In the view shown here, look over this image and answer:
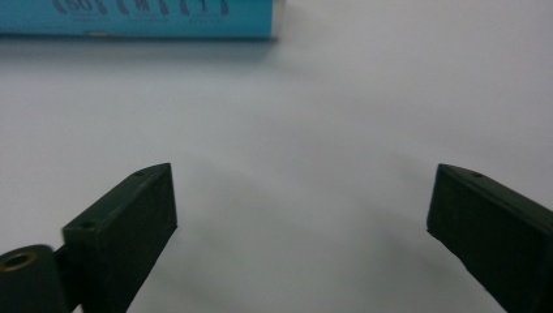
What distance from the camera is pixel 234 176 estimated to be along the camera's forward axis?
119mm

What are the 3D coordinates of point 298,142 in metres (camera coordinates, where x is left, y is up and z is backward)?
(-0.010, 0.006, -0.129)

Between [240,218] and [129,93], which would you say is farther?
[129,93]

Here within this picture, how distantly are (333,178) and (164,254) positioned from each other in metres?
0.072

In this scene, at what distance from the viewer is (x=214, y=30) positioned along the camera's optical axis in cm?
14.0

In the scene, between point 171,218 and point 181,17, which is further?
point 181,17

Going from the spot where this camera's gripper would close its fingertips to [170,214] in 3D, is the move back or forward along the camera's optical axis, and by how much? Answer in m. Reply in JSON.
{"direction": "back", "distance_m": 0.030}

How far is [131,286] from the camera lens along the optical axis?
0.065m

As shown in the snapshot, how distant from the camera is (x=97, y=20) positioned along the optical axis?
0.131m

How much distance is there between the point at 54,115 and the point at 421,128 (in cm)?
17.3

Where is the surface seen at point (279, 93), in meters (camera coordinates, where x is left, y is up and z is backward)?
(-0.002, 0.032, -0.143)

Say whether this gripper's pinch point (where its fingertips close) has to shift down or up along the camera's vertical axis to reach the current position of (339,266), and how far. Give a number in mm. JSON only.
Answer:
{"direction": "down", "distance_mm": 34}

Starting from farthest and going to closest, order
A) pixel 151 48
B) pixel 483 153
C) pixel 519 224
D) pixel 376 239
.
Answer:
pixel 151 48
pixel 483 153
pixel 376 239
pixel 519 224

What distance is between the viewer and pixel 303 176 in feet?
0.396

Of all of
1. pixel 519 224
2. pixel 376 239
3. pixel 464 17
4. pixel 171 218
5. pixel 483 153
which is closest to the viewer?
pixel 519 224

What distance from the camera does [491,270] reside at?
69mm

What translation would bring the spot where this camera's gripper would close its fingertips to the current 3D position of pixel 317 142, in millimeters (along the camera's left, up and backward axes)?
(-10, 13, -17)

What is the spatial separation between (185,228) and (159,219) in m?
0.032

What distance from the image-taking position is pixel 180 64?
0.149 meters

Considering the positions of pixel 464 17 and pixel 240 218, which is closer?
pixel 240 218

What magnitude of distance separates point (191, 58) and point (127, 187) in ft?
0.333

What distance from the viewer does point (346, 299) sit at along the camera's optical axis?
0.322 ft

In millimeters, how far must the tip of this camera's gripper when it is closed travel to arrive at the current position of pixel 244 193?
23

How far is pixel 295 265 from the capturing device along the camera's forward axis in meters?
0.103

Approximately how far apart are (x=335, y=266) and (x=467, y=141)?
90 millimetres

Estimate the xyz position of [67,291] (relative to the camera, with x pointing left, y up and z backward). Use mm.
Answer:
(42, -27, -57)
